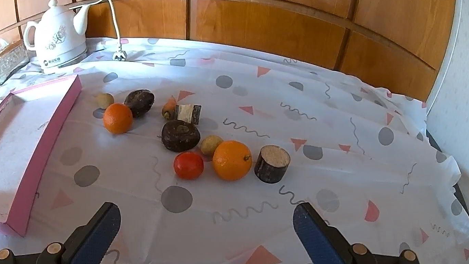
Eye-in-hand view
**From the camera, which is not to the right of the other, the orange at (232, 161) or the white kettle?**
the white kettle

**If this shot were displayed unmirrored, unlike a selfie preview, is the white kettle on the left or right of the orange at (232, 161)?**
left

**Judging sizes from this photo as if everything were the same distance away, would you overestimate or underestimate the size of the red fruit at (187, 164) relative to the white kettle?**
overestimate

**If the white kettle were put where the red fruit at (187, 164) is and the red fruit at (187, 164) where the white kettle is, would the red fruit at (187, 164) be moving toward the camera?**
no

